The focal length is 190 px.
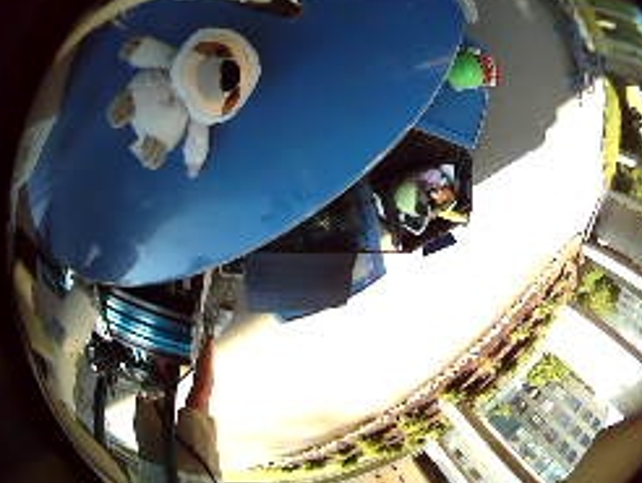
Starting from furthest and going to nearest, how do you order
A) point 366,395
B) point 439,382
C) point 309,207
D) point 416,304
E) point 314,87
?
point 439,382 → point 366,395 → point 416,304 → point 309,207 → point 314,87

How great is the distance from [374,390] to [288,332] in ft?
6.34

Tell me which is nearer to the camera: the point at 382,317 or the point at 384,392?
the point at 382,317

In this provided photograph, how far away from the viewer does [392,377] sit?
2283mm

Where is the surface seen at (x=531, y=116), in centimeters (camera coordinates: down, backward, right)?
(-130.9, -102.3, 209.0)

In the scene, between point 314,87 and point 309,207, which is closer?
point 314,87

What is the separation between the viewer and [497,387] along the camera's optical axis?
319.7 centimetres

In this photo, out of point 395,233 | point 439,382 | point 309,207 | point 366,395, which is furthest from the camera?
point 439,382

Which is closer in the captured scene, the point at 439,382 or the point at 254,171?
the point at 254,171

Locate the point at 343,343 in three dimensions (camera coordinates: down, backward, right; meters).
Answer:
(0.880, -1.608, 0.163)

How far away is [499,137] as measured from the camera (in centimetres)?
106.0

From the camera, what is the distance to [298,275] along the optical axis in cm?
61.7

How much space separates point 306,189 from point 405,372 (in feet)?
10.14

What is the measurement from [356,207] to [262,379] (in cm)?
172.3

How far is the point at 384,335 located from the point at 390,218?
4.736 ft

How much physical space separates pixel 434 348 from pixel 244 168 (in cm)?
313.5

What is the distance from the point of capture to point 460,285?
6.127ft

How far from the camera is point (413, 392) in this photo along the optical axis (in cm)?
304.4

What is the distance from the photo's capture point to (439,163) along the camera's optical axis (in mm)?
766

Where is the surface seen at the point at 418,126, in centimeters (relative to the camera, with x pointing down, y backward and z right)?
(-36.6, -51.0, 29.6)

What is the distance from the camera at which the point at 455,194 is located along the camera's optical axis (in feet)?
2.89

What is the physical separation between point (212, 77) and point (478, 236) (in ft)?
7.42

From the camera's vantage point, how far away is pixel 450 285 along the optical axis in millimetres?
1797
